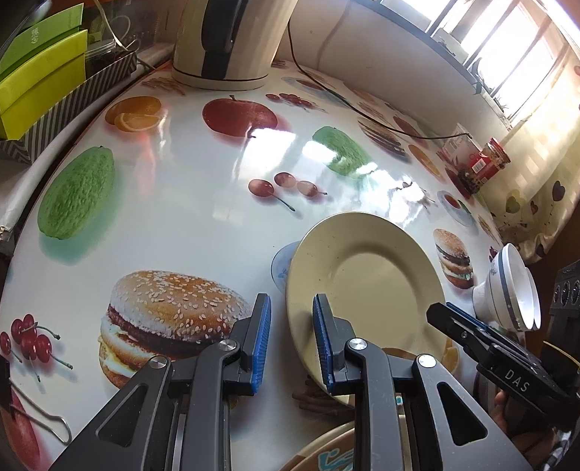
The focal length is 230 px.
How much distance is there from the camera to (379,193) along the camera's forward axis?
0.759 feet

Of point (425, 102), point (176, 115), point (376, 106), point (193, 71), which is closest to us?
point (176, 115)

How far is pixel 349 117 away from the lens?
12.23 inches

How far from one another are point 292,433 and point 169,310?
0.338 ft

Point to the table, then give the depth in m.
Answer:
(202, 216), 0.148 m

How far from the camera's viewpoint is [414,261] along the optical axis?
177 mm

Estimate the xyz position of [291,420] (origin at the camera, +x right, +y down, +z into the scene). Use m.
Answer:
(0.001, 0.108, 0.102)

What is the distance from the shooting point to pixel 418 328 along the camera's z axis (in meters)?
0.15

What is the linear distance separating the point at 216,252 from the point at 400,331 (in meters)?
0.14

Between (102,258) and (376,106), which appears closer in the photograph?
(102,258)

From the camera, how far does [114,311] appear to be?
3.86 inches

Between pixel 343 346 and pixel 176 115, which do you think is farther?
pixel 176 115

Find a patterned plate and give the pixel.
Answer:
[329,455]

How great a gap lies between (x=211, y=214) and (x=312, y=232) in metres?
0.07

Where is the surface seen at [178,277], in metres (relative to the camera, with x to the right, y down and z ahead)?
(-0.066, 0.025, 0.123)

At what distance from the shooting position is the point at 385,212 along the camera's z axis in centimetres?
21.9

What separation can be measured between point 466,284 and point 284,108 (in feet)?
1.05

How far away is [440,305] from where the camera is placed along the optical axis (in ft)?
0.46

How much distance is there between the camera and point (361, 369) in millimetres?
64
